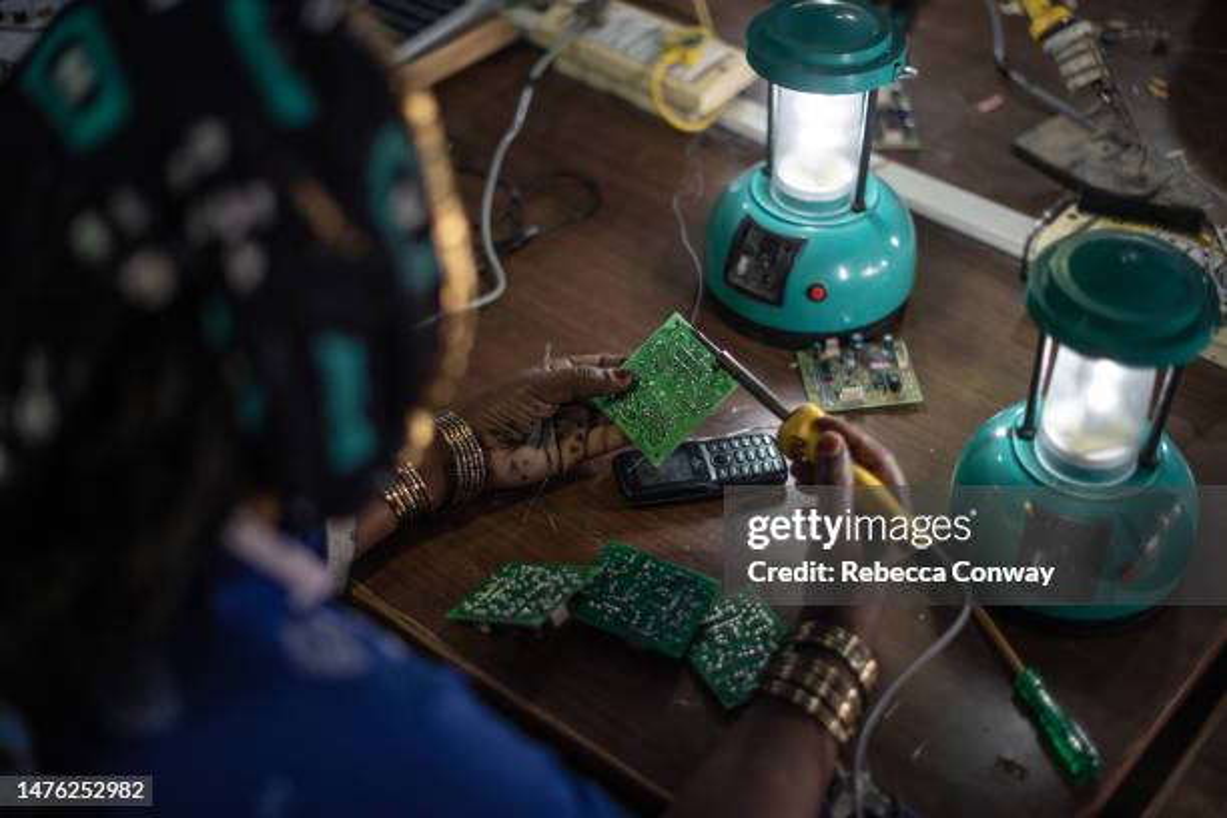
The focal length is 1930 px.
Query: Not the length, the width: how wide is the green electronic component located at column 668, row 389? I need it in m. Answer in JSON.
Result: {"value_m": 0.06}
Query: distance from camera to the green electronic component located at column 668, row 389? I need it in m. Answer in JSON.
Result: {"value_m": 1.23}
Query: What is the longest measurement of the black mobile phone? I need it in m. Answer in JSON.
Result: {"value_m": 0.11}
